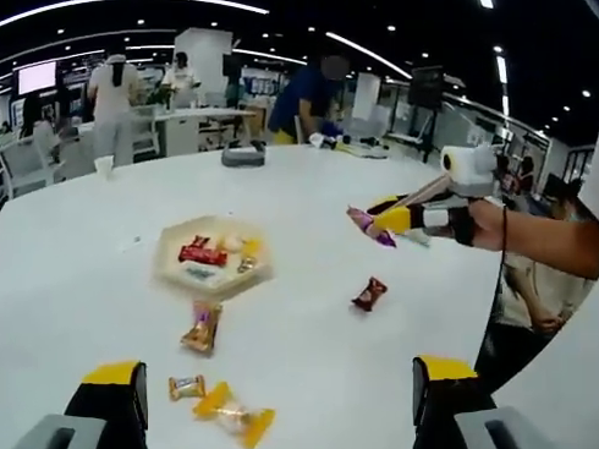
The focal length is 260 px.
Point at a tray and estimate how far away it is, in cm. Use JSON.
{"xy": [170, 263], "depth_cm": 41.2}
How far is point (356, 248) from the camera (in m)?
0.532
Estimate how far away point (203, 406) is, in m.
0.220
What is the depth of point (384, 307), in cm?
38.9
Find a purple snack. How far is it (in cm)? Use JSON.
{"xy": [369, 224], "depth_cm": 31.6}
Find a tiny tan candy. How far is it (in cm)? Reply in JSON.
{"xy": [187, 388], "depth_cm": 24.3}
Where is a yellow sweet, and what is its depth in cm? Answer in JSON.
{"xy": [234, 414], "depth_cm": 21.6}
